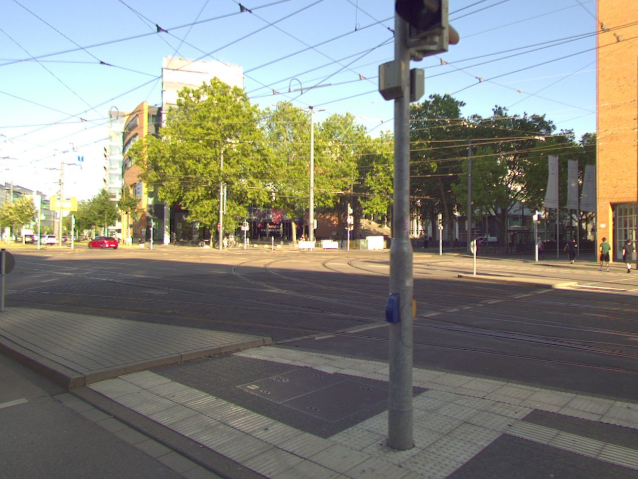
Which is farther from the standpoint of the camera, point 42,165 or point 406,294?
point 42,165

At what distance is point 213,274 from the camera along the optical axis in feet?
64.9

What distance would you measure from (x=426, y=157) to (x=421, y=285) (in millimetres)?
46143

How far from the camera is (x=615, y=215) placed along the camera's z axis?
111 ft

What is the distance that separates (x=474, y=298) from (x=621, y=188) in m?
25.1

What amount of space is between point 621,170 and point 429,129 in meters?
30.9

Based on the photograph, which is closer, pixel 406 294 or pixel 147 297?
pixel 147 297

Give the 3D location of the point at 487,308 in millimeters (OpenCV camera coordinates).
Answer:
(3414, 1349, 9923)

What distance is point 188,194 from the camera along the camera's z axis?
59.9 m

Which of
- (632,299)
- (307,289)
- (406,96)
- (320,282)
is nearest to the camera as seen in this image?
(406,96)

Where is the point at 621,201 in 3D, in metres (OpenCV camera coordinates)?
(19.40, -2.38, 30.77)

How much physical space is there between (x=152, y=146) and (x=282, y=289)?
51869 mm

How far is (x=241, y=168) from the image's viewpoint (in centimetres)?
5864

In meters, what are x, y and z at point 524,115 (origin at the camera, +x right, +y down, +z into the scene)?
(26.09, -15.25, 61.16)

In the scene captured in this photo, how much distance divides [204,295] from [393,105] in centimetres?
983

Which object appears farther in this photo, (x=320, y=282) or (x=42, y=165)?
(x=42, y=165)

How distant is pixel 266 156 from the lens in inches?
2371

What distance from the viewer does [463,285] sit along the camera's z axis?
14.8 m

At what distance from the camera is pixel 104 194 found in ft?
241

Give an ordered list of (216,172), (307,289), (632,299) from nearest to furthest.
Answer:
(632,299) → (307,289) → (216,172)

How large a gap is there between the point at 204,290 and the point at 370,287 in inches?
181

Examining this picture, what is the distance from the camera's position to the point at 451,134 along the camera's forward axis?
60.9 metres

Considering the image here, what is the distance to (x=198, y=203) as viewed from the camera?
61614 millimetres
